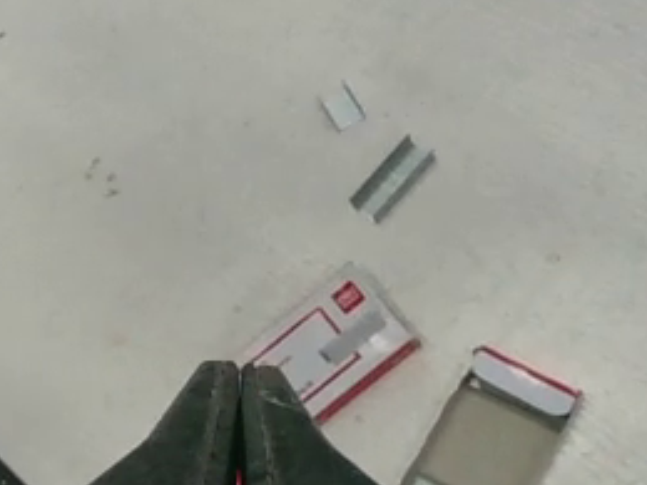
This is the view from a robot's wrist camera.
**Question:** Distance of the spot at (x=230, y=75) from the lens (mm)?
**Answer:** About 429 millimeters from the camera.

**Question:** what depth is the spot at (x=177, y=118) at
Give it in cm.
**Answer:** The spot at (x=177, y=118) sits about 42.7 centimeters away.

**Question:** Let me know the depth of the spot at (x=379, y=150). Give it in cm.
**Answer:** Somewhere near 39.8 centimeters.

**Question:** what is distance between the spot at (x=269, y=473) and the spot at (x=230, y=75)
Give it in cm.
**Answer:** Approximately 34.8 centimeters.

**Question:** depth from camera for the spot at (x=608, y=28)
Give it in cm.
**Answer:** 39.5 centimeters from the camera.

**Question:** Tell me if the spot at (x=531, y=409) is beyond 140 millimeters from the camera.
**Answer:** Yes.

